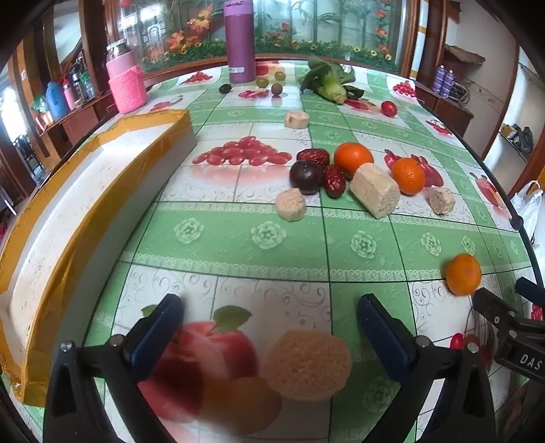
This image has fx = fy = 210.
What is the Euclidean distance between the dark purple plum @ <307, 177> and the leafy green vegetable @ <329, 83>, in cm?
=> around 26.1 cm
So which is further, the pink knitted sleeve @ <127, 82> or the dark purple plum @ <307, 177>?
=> the pink knitted sleeve
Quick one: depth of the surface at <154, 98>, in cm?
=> around 37.1 cm
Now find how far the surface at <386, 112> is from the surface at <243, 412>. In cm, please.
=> around 42.8 cm
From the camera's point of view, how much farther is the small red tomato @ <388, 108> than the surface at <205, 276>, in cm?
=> around 14.9 cm
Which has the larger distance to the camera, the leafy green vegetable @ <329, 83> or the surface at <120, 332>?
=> the leafy green vegetable @ <329, 83>
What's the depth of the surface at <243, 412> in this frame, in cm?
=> around 7.7 cm
